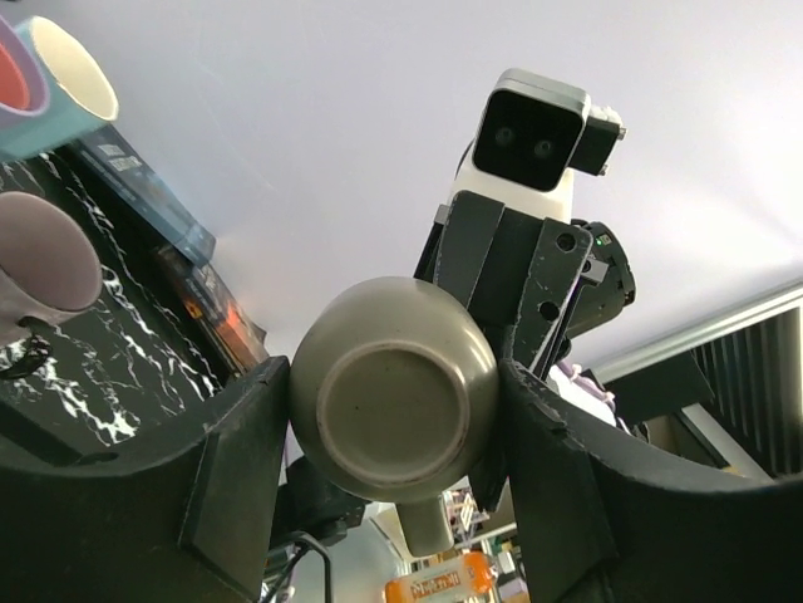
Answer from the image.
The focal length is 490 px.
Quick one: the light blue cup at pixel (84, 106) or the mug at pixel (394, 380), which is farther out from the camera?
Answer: The light blue cup.
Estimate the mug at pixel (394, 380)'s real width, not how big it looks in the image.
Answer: 5.7 cm.
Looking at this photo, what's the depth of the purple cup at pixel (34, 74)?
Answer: 32.0 cm.
